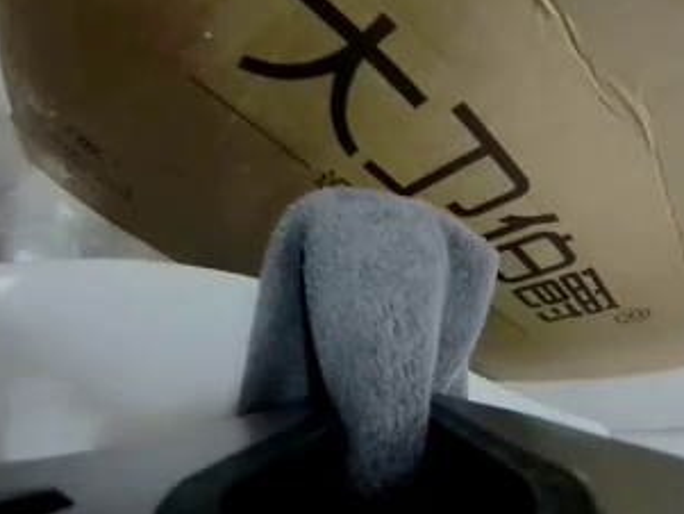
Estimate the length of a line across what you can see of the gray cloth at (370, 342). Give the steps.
Actual size ~ 6.8 cm
Edge pixels: (257, 310), (467, 370)
Size in the image = sqrt((467 - 257)**2 + (370 - 310)**2) = 218 px
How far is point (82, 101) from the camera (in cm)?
20.8
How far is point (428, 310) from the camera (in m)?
0.097
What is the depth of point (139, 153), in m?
0.244
